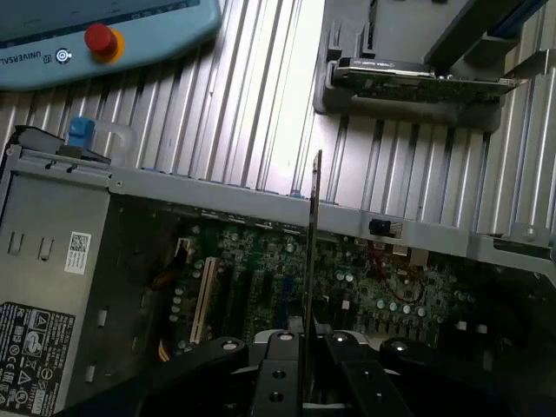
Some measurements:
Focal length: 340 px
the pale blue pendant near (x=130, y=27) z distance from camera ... 36.1 cm
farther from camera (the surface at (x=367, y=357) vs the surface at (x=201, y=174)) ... the surface at (x=201, y=174)
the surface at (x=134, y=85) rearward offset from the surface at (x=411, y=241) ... 18.6 cm
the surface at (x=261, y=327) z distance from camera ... 35.0 cm
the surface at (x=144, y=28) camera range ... 36.0 cm
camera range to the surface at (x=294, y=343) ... 10.9 cm
